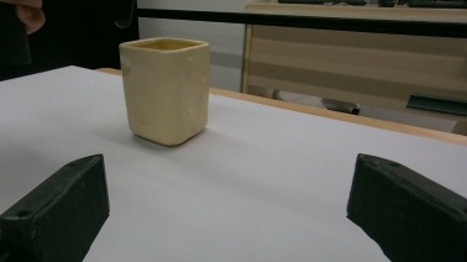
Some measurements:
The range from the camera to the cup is 10.8 inches.
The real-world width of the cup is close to 3.9 inches.
